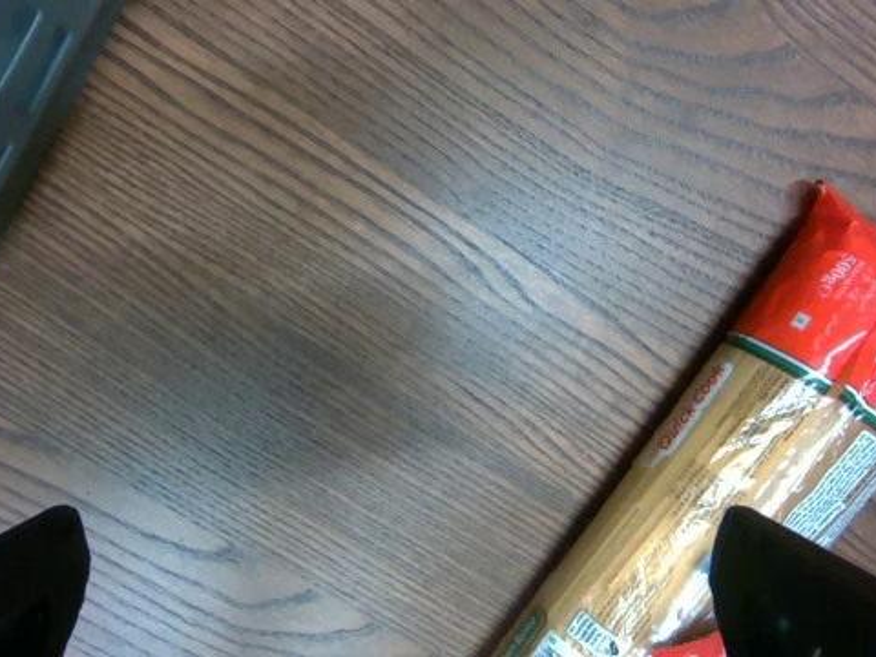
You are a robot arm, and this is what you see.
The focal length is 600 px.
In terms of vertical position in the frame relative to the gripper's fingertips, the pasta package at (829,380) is further up.
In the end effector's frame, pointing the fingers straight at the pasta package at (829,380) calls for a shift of 16 cm right and 4 cm down.
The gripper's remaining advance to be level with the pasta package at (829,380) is 12 cm.
